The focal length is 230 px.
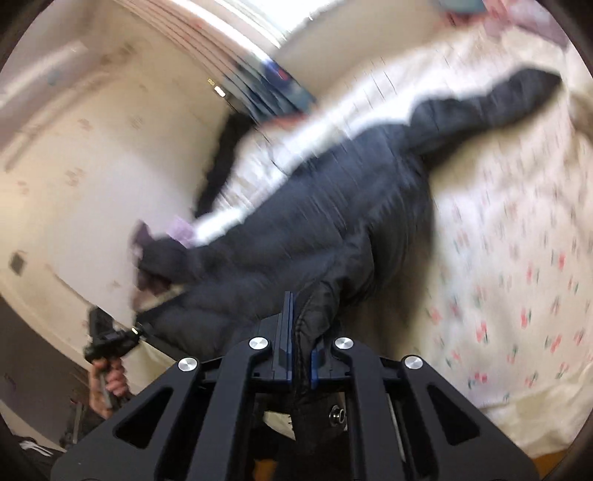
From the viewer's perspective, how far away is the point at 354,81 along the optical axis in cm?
81.5

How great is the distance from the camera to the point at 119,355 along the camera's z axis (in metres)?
0.358

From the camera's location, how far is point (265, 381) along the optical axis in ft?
0.218

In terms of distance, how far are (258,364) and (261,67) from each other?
1.270 metres

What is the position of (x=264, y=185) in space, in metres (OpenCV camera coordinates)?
(-0.140, -0.259, 0.985)

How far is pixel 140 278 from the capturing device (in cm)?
69.3

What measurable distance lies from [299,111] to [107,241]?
1204mm

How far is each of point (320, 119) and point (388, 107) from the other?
39.0cm

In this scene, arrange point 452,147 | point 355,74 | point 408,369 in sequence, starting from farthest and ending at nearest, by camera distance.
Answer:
point 355,74 > point 452,147 > point 408,369

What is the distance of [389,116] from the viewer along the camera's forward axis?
51.7 centimetres

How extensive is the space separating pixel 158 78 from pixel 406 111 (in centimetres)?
169.7

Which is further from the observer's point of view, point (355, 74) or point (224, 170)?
point (224, 170)

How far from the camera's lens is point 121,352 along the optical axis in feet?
1.213

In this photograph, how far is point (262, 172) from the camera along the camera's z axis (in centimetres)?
101.9

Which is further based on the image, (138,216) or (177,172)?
(177,172)

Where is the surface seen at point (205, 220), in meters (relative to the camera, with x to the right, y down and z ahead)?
(-0.400, -0.105, 0.954)

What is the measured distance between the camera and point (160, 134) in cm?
114.1
